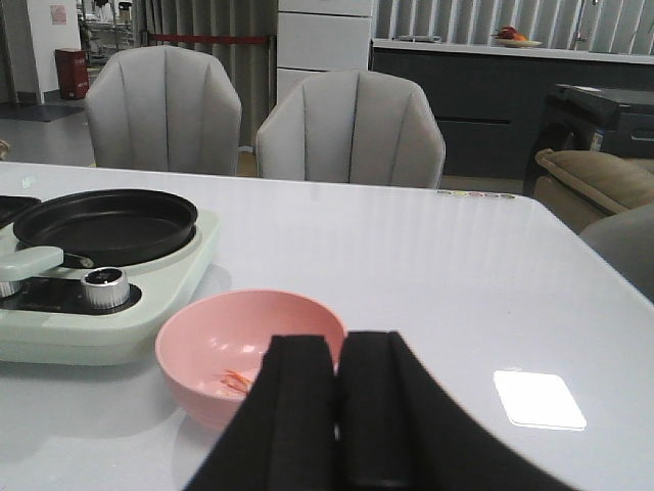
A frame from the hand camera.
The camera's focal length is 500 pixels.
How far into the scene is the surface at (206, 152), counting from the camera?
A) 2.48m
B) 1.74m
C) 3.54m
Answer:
B)
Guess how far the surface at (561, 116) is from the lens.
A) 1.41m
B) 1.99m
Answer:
B)
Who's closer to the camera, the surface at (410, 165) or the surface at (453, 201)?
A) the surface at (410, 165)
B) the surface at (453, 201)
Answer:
B)
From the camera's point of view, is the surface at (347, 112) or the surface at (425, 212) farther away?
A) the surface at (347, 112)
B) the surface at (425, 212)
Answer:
A)
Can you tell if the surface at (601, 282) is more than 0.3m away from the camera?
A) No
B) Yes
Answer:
B)
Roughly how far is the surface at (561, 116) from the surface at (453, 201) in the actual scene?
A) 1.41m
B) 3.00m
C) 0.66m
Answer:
A)
